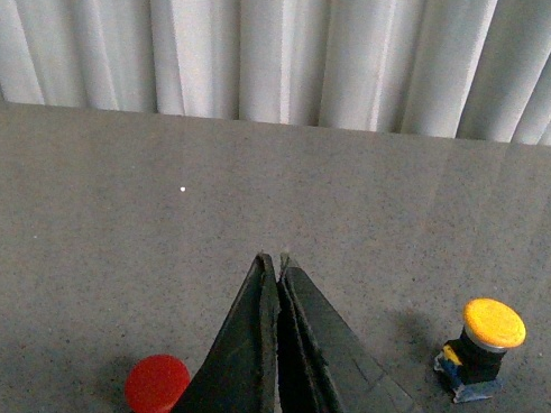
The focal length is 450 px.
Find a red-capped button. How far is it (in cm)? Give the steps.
Pixel: (158, 379)
Endpoints: (136, 412), (174, 357)
Size in pixels = √((174 − 136)² + (412 − 357)²) = 67 px
Real size ≈ 3.7 cm
Distance from the camera = focal length × real size / size in pixels = 450 × 3.7 / 67 = 24.9 cm
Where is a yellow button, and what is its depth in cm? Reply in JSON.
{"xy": [493, 321], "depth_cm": 29.3}
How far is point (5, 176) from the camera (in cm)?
58.1
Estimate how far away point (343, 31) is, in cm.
63.9
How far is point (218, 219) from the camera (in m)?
0.506
